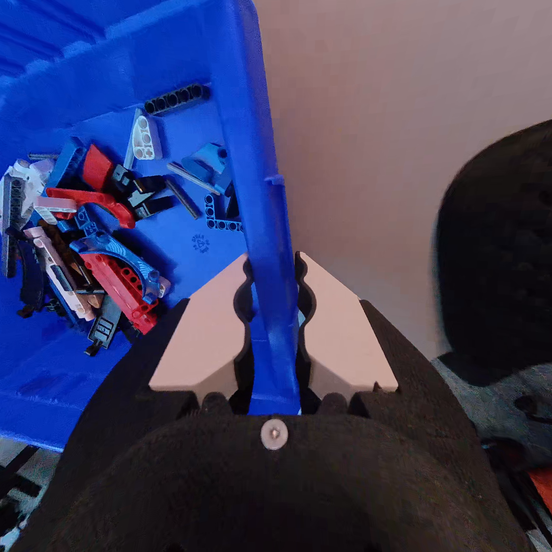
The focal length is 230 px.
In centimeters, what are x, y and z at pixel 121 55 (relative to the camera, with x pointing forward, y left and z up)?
(11.4, 7.6, 10.9)

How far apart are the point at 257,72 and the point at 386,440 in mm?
135

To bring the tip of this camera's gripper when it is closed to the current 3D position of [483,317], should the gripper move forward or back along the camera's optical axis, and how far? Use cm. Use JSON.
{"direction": "forward", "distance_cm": 2.4}

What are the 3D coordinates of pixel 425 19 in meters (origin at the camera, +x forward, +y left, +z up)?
(0.125, -0.081, 0.138)

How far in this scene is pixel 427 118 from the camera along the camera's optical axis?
0.470ft

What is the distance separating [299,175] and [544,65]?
0.142 meters

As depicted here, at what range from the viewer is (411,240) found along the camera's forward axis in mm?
177

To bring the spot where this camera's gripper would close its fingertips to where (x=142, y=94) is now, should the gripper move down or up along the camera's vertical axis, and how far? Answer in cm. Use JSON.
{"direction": "up", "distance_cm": 9.9}

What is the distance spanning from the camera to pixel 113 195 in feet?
0.596

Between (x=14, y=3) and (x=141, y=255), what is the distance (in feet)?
0.488

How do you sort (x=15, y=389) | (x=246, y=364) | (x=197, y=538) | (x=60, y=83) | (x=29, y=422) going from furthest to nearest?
(x=15, y=389), (x=29, y=422), (x=60, y=83), (x=246, y=364), (x=197, y=538)

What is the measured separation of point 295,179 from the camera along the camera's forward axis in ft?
0.556

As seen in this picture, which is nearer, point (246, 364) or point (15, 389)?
point (246, 364)

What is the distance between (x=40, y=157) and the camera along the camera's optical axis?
18.5 cm

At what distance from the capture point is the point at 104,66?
0.397 ft

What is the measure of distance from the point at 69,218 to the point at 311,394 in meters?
0.233

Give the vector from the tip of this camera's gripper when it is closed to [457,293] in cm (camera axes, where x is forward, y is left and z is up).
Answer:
(2.5, -14.0, -2.8)

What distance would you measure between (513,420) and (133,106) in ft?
5.793

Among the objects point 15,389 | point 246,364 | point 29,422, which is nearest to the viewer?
point 246,364

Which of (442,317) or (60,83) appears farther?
(442,317)

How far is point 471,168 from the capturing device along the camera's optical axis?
0.474 feet

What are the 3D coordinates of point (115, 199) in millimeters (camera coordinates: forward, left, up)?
(181, 126, 60)

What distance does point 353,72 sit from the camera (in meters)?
0.139

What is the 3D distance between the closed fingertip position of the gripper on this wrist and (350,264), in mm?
74

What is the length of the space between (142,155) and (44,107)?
65 mm

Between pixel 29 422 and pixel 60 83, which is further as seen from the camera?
pixel 29 422

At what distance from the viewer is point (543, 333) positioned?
0.572ft
